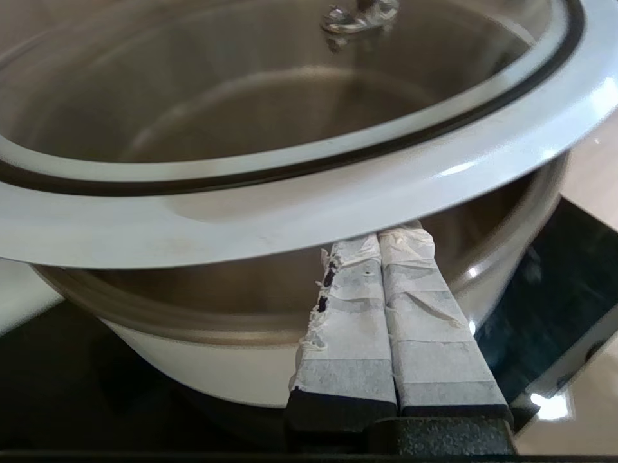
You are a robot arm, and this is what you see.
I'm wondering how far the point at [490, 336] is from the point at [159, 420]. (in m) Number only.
0.213
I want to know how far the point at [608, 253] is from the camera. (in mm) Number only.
298
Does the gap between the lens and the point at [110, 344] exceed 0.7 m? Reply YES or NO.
NO.
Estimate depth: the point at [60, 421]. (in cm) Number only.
26.1
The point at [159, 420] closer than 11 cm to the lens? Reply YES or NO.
NO.
